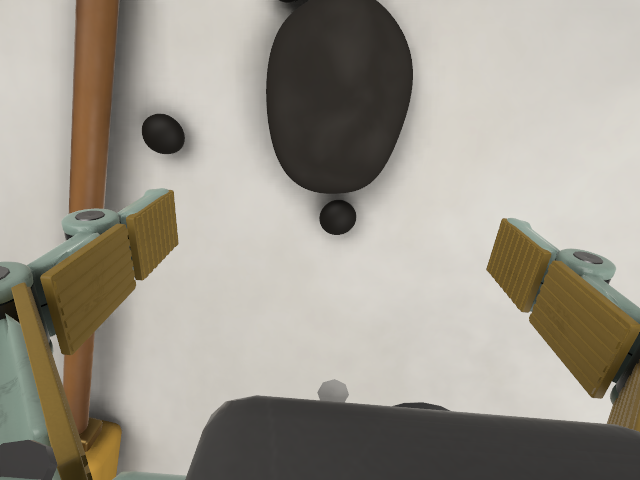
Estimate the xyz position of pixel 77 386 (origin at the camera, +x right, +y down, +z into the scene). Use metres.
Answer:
(-0.315, 0.191, 0.478)

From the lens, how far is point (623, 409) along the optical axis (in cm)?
10.0

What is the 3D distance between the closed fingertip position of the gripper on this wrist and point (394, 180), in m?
0.218

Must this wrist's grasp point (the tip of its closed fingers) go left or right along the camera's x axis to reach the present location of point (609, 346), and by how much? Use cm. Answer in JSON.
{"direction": "right", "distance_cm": 8.8}

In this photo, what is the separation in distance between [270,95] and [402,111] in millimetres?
124

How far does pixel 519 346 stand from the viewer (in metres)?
0.493

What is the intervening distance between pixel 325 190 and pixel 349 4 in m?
0.160

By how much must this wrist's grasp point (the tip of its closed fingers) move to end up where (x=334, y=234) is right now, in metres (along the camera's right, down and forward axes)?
(0.008, -0.001, 0.206)

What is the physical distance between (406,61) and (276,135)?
0.448ft

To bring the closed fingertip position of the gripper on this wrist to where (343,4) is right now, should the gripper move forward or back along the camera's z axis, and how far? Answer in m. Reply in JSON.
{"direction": "forward", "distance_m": 0.097}

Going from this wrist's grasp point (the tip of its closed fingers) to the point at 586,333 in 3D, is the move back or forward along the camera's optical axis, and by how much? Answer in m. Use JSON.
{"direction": "back", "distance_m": 0.073}

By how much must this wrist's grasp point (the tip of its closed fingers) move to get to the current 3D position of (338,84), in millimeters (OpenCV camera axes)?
(7, -127, 108)

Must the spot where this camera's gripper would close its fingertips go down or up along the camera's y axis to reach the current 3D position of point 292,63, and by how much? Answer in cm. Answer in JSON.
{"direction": "up", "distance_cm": 14.6}

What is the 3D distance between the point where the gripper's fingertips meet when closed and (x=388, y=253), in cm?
24.6

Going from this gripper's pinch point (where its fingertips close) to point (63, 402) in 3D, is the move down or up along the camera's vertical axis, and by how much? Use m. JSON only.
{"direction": "down", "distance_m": 0.038}

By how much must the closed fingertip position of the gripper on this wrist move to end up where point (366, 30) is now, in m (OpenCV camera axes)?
(0.030, -0.170, 0.103)

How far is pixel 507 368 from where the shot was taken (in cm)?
51.0

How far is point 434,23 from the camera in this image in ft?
1.109

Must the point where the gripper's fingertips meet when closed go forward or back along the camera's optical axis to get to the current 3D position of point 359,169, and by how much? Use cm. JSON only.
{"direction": "forward", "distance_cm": 14.7}

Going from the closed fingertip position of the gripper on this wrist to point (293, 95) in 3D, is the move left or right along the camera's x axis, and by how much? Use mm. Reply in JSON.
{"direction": "left", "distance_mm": 32}
